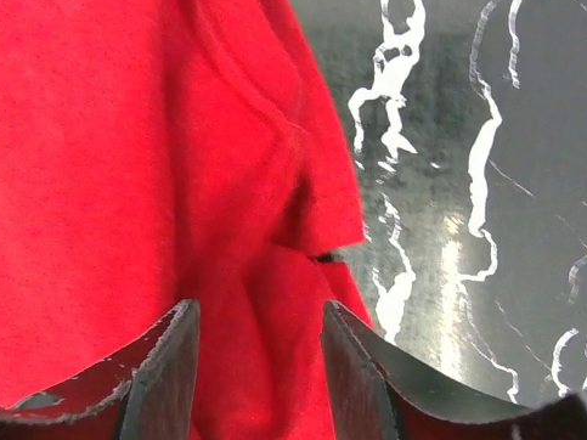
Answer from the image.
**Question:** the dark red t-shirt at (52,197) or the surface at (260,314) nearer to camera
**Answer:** the dark red t-shirt at (52,197)

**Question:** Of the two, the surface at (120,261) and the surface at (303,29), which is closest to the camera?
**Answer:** the surface at (120,261)

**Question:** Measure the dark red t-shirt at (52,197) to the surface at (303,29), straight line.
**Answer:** about 11.5 cm

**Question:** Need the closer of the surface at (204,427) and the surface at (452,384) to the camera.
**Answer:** the surface at (452,384)

